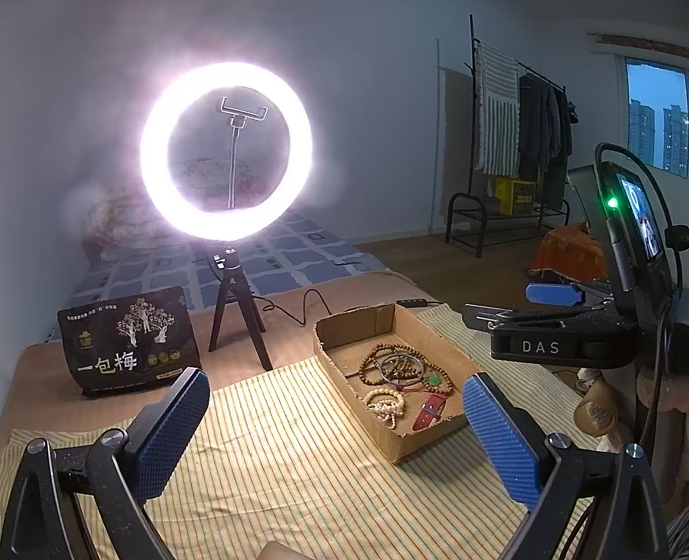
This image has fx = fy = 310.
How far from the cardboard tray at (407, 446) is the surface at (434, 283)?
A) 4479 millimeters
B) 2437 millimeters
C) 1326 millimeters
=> C)
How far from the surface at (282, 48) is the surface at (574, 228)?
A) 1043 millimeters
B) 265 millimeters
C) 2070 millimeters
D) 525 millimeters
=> C)
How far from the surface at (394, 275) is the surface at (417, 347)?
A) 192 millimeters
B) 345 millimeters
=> B)
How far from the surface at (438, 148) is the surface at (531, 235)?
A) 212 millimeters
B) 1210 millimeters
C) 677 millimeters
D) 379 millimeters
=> B)
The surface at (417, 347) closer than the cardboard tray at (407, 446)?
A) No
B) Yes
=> A)
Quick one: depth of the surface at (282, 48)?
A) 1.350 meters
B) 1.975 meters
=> A)
